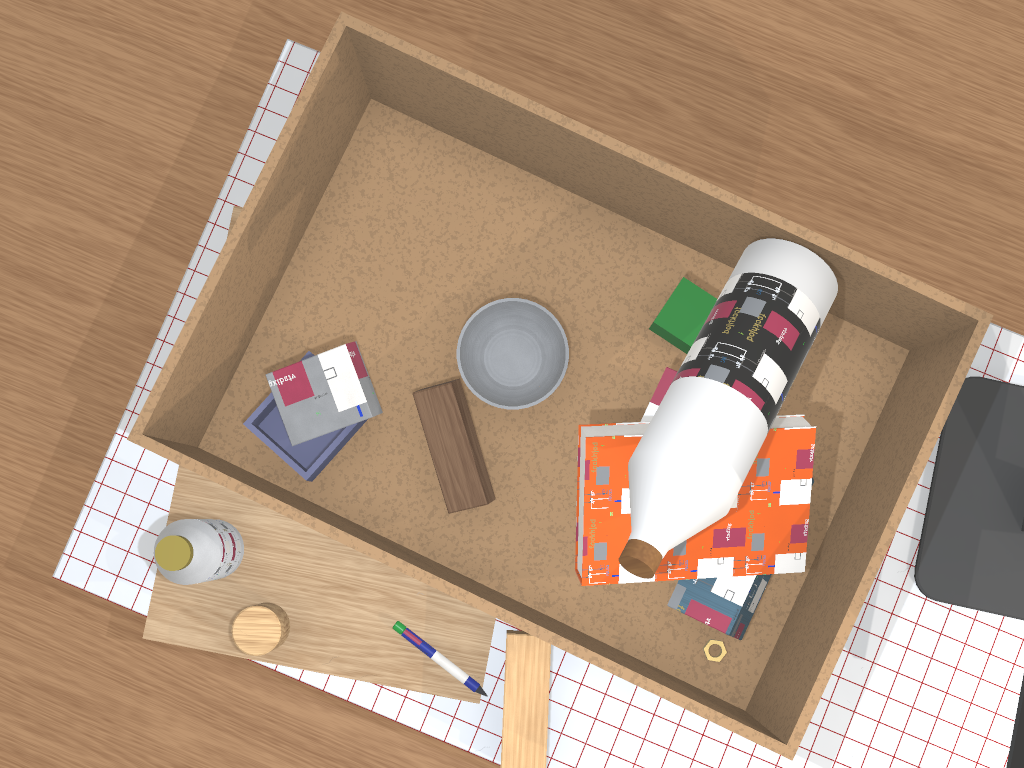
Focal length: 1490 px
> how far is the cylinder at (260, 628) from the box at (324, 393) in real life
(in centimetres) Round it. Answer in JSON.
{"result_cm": 22}
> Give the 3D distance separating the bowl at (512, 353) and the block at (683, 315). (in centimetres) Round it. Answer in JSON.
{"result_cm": 17}
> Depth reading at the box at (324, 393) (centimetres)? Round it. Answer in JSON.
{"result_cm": 137}
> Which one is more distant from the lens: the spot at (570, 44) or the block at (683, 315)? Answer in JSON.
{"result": "spot at (570, 44)"}
